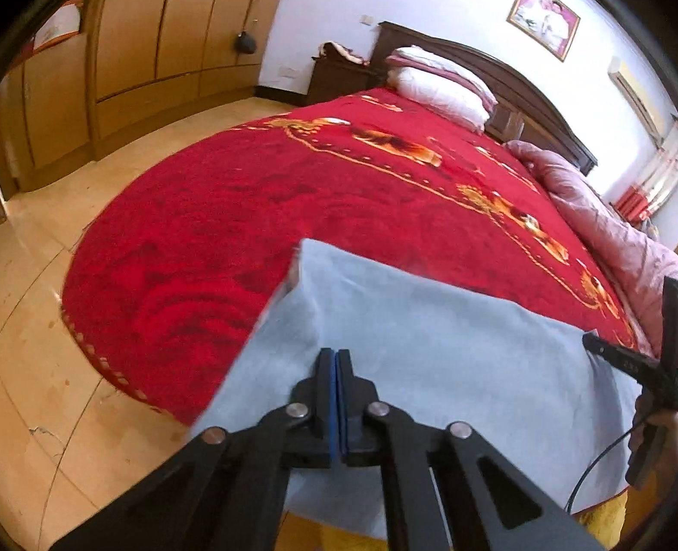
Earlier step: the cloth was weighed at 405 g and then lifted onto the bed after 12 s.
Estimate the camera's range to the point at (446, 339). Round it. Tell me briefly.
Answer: The camera is 15 cm from the point at (446, 339).
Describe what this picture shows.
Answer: A black gripper is in front of a pale grey-blue cloth at the edge of a bed with a red patterned cover, while another black gripper holds the cloth at the right, in a bedroom with wooden cabinets and a tiled floor.
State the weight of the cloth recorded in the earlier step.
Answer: The recorded weight of the cloth was 405 g.
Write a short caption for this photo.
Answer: Two black grippers work with a pale grey-blue cloth on a bed.
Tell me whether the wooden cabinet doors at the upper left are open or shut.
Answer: The wooden cabinet doors are shut.
